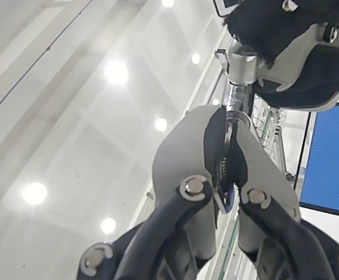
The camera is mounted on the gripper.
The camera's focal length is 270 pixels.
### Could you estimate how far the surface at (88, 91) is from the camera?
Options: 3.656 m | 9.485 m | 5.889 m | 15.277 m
3.656 m

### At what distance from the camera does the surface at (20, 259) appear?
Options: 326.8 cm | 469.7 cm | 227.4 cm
326.8 cm

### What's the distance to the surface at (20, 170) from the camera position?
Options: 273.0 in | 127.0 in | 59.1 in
127.0 in

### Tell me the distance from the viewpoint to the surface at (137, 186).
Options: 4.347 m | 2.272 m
4.347 m

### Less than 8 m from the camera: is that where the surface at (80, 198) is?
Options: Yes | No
Yes

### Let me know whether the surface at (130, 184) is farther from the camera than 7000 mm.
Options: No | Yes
No

